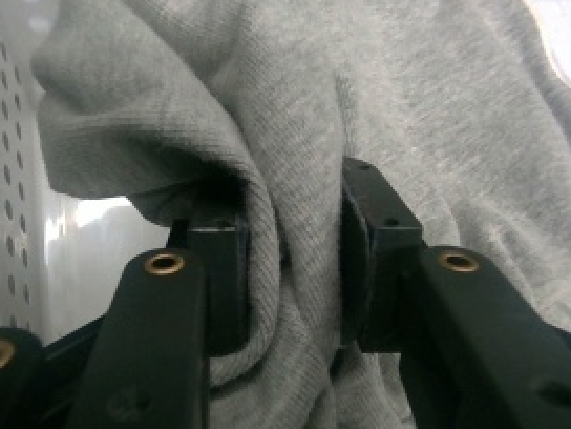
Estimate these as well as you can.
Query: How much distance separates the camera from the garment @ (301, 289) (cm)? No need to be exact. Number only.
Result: 9
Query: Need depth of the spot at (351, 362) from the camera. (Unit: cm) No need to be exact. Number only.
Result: 9
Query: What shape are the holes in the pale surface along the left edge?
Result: Small and rounded
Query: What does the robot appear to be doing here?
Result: Gripping a piece of fabric
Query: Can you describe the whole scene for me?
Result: A black gripper with brass-coloured rings on its fingers is closed around a fold of soft grey fabric. The cloth fills most of the view, and a pale, perforated surface can be seen on the left.
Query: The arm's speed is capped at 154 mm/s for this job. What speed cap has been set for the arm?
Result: The arm's speed is capped at 154 mm/s.
